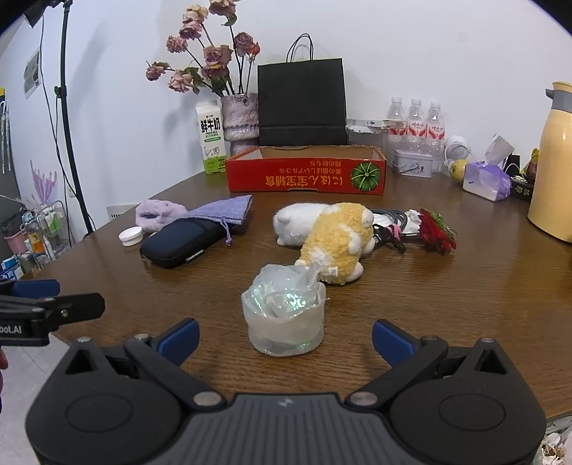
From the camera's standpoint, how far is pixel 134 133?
36.79 inches

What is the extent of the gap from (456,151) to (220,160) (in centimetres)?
71.9

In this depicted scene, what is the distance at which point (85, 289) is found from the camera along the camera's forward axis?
26.6cm

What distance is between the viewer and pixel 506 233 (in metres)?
0.335

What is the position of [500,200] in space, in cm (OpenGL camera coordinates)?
(51.5, 13.8, -48.0)

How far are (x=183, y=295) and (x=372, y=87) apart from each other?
78.2cm

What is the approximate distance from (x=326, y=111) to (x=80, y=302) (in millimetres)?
705

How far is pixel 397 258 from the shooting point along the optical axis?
0.941 feet

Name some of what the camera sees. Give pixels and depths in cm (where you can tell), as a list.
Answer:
- light stand (66, 118)
- red flower (436, 233): 27.4 cm
- open red cardboard box (307, 175): 49.9 cm

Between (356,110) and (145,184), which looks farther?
(145,184)

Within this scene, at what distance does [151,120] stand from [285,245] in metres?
0.968

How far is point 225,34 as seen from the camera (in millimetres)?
657

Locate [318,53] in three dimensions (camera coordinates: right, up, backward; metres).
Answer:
(0.095, 0.633, -0.644)

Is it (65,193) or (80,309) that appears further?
(65,193)

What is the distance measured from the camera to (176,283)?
27.1cm

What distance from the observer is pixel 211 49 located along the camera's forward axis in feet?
1.713

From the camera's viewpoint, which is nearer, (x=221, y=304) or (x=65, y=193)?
(x=221, y=304)

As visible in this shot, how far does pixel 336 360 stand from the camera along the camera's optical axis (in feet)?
0.583
